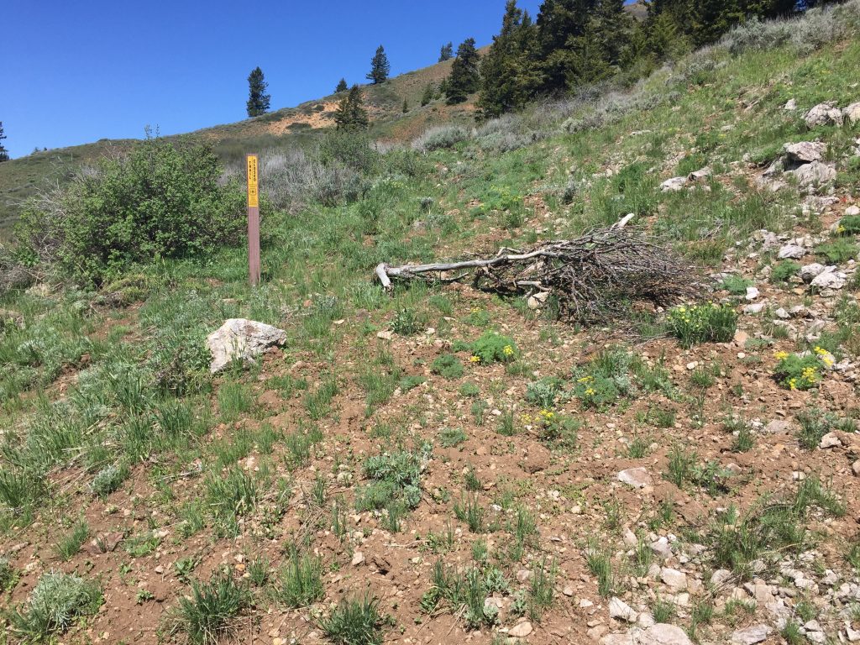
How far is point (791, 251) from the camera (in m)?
5.758
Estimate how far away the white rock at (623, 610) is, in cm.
257.8
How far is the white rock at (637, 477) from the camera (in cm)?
345.3
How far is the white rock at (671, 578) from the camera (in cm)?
272.5
